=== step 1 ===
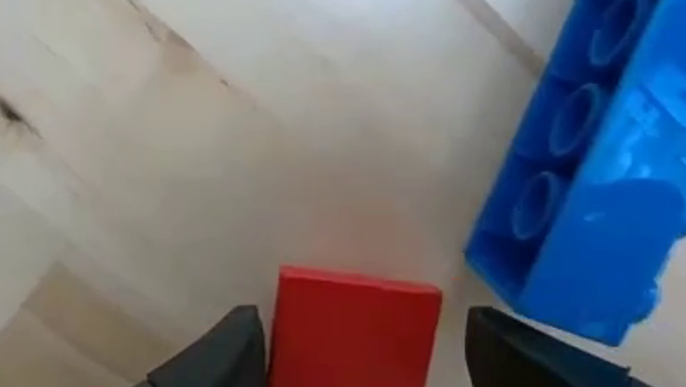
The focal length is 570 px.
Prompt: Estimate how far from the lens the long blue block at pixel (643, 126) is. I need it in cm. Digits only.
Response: 8.7

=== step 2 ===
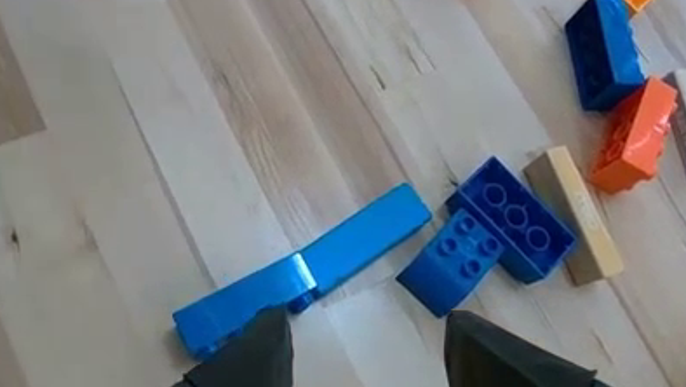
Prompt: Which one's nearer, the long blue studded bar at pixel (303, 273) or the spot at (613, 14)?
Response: long blue studded bar at pixel (303, 273)

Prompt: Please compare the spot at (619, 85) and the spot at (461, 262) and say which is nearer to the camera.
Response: spot at (461, 262)

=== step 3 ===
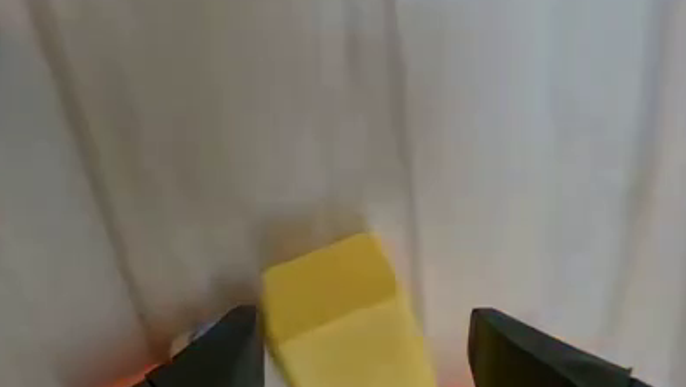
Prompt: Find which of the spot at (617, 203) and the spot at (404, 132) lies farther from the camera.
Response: spot at (617, 203)

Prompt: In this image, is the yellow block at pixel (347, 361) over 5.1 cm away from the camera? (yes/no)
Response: yes

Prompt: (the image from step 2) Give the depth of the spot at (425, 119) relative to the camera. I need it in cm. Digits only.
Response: 34.0

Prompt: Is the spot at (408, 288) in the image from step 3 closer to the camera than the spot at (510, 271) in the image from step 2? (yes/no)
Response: yes

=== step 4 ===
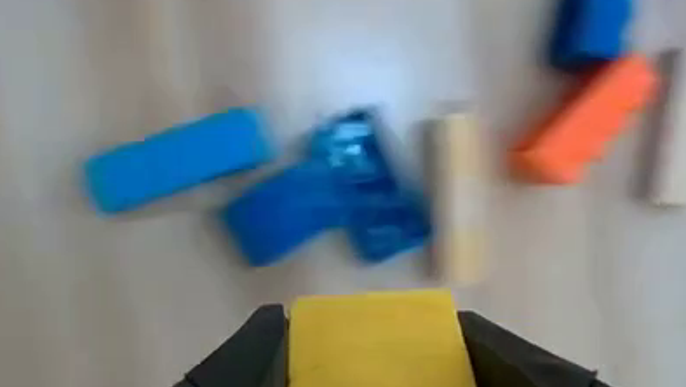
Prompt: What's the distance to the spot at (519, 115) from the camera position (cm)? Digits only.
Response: 27.9

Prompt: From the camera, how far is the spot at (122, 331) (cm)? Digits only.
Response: 25.1

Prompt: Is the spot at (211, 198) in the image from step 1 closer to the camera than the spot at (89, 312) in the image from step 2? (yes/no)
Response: yes

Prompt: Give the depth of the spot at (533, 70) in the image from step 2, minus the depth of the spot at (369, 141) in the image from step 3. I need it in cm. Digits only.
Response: 23.3

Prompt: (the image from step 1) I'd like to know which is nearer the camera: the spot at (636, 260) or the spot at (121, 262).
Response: spot at (636, 260)

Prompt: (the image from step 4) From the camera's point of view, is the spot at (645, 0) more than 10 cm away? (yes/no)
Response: yes

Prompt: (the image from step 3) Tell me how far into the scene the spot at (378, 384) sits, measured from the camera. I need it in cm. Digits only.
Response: 12.7

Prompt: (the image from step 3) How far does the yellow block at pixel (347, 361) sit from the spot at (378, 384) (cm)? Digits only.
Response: 1.1

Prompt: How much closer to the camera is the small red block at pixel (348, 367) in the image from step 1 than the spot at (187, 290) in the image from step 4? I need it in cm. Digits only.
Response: 14.9

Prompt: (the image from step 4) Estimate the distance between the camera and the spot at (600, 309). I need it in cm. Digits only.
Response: 28.7

